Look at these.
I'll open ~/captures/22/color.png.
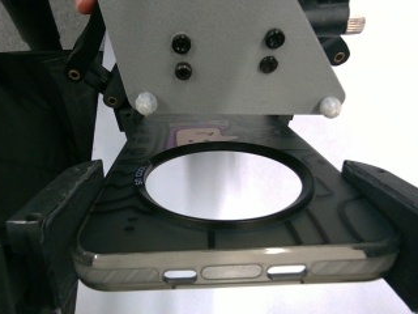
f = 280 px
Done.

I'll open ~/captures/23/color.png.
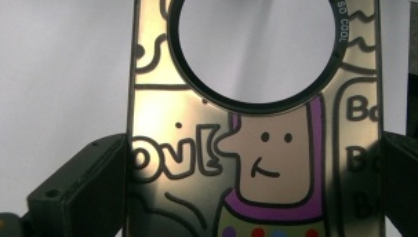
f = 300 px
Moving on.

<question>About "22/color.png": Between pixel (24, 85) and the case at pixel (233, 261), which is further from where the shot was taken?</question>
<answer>It's pixel (24, 85).</answer>
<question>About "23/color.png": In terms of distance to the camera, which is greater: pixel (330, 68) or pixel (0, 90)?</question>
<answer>I'd go with pixel (0, 90).</answer>
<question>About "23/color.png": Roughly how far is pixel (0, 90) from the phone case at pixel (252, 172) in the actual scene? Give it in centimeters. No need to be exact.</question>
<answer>approx 24 centimeters</answer>
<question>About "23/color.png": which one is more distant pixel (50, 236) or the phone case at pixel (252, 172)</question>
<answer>The phone case at pixel (252, 172) sits farther back.</answer>
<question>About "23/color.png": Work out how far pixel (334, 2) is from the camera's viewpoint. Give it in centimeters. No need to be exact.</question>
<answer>Somewhere near 9 centimeters.</answer>
